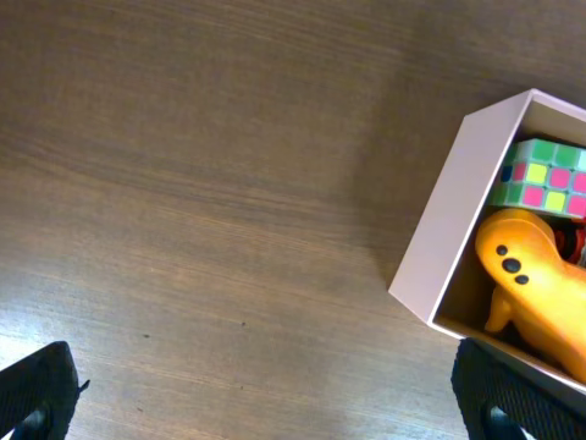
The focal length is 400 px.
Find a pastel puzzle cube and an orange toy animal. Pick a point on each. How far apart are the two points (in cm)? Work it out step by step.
Pastel puzzle cube: pixel (543, 183), depth: about 32.8 cm
Orange toy animal: pixel (549, 292), depth: about 32.2 cm
Difference across the image: about 9.0 cm
Depth difference = 32.8 - 32.2 = 0.6 cm
Straight-line distance = sqrt(difference across the image^2 + depth difference^2) = sqrt(9.0^2 + 0.6^2) = 9.0 cm
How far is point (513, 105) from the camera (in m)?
0.300
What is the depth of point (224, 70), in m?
0.386
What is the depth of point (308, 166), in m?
0.388
